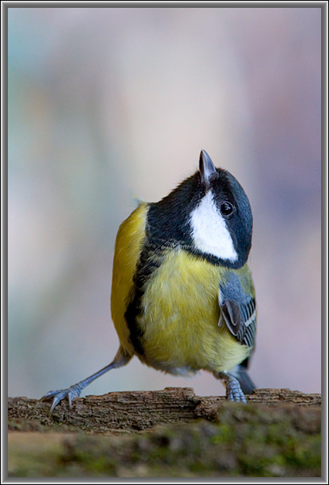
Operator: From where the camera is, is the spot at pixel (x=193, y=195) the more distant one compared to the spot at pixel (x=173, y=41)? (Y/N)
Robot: N
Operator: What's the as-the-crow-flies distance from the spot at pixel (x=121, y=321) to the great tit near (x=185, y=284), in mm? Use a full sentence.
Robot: The estimated distance from the great tit near (x=185, y=284) to the spot at pixel (x=121, y=321) is 40 mm.
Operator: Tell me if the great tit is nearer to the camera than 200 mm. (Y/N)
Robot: N
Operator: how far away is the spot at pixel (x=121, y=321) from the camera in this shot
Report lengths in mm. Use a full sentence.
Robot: The spot at pixel (x=121, y=321) is at a depth of 372 mm.
